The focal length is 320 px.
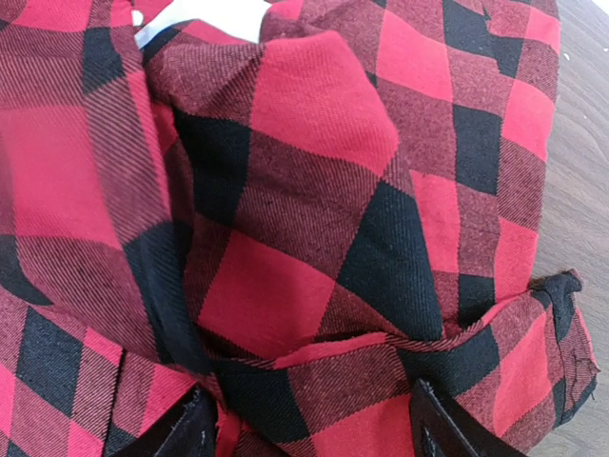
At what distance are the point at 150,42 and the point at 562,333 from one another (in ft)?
0.78

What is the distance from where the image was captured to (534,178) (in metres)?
0.13

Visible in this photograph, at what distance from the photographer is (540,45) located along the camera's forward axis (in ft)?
0.43

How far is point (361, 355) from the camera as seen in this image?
0.309 ft

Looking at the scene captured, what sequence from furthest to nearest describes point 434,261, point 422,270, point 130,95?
point 434,261 > point 422,270 > point 130,95

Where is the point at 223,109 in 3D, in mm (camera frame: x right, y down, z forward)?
(-22, -29, 76)

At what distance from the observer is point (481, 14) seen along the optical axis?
0.15 metres

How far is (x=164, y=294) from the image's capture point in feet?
0.24

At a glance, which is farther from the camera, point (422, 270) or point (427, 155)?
point (427, 155)

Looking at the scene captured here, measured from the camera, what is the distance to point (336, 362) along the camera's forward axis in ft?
0.31

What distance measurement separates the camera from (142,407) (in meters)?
0.10

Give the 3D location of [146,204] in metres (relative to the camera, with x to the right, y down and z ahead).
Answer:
(-0.037, -0.005, 0.068)

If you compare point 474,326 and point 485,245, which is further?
point 485,245

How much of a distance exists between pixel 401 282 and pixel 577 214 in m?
0.14

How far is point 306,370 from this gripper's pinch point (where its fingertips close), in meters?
0.01

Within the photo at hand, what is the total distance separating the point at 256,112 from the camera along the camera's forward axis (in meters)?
0.08

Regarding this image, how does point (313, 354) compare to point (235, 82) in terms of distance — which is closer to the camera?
point (235, 82)

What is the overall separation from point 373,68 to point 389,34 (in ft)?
0.07

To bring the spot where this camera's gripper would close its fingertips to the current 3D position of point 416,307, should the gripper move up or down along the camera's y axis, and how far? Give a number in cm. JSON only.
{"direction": "up", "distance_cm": 3.1}

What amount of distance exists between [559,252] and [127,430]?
0.22m

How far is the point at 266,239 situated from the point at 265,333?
0.03 m

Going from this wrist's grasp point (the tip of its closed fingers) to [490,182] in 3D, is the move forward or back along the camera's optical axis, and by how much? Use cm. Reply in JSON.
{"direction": "forward", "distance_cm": 3.7}

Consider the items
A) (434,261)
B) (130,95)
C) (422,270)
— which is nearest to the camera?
(130,95)

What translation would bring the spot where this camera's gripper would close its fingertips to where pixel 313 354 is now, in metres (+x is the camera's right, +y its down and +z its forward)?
(0.000, -0.015, 0.003)

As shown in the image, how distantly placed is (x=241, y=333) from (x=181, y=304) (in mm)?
32

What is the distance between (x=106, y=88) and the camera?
60 mm

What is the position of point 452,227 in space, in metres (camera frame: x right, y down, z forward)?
(0.057, 0.000, 0.119)
